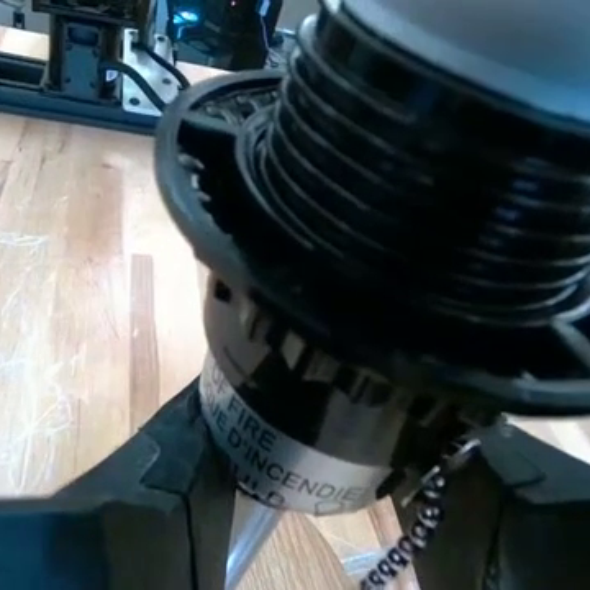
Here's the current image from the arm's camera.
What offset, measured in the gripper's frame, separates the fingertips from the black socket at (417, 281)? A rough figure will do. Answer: right 7 mm, up 38 mm, back 42 mm
